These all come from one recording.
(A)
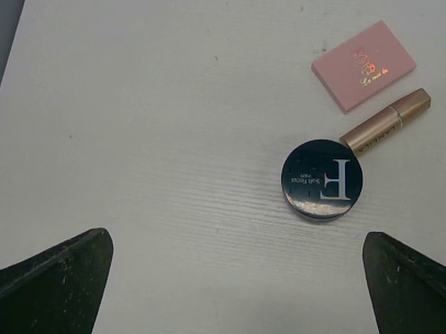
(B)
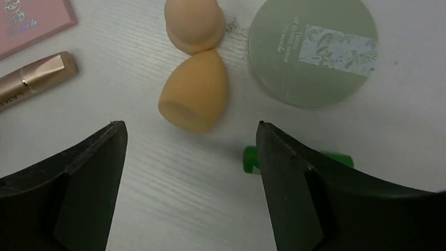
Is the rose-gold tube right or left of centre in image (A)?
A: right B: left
A
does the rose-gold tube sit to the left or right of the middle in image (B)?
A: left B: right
A
